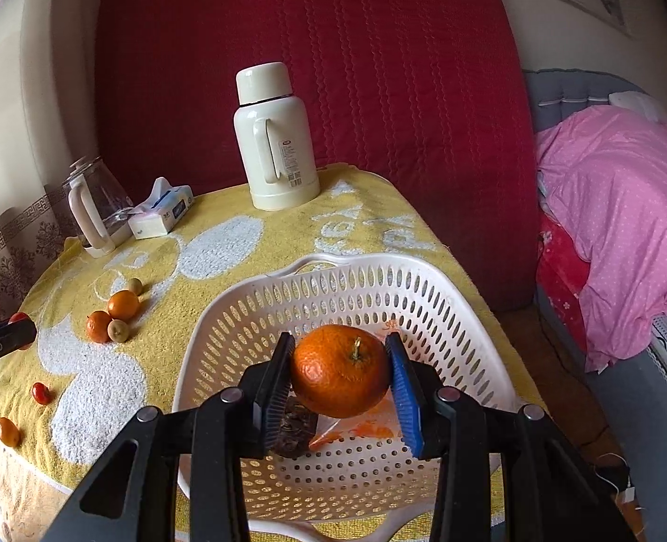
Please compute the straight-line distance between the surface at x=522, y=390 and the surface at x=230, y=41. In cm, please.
about 118.0 cm

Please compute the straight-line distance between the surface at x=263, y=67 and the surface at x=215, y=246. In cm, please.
about 28.3 cm

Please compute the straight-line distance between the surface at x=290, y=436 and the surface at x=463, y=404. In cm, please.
about 12.0 cm

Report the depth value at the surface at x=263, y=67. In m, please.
about 0.351 m

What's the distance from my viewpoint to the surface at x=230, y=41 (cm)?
about 73.2 cm

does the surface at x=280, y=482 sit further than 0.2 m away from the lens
no

